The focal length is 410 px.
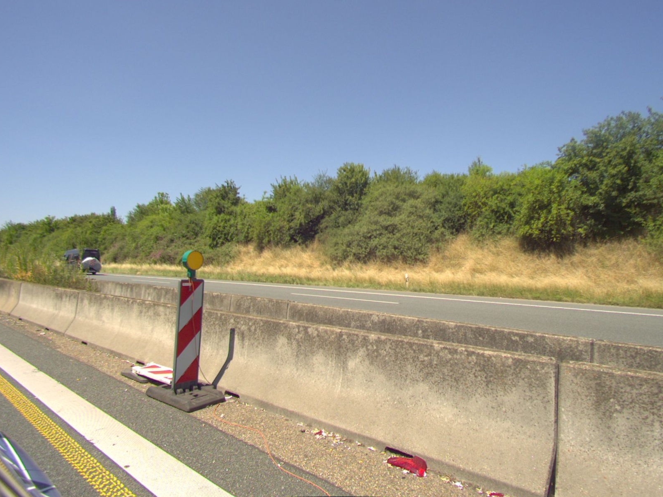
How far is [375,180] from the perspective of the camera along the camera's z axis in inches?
1444

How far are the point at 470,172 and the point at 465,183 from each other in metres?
0.92

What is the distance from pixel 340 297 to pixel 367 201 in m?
18.1

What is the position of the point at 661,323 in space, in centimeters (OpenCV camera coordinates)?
(909, 200, 1116)

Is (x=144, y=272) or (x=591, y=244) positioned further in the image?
(x=144, y=272)

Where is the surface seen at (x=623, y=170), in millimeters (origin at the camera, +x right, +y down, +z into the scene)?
(15389, -4036, 21458)

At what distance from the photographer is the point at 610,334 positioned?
28.8 ft

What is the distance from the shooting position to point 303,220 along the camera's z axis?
3899cm

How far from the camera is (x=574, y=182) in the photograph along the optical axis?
23204 millimetres

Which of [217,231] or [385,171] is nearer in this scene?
[385,171]

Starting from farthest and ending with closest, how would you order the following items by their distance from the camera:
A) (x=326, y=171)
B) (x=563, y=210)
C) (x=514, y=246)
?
(x=326, y=171) → (x=514, y=246) → (x=563, y=210)

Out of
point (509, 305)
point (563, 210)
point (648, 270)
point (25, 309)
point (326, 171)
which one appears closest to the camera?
point (25, 309)

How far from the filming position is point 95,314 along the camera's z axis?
6.97 meters

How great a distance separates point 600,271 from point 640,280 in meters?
1.91

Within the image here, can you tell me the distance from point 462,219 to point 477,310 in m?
16.5

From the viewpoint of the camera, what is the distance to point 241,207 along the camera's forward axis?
47.4 m

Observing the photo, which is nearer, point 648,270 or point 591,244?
point 648,270

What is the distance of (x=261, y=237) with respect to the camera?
42320mm

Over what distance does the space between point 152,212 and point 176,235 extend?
19.4 m

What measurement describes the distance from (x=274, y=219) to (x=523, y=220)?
2524 cm

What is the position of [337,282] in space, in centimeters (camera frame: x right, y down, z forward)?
(39, 216, 2741)

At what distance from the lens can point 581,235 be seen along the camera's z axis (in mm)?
23485

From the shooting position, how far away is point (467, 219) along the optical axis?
95.4ft
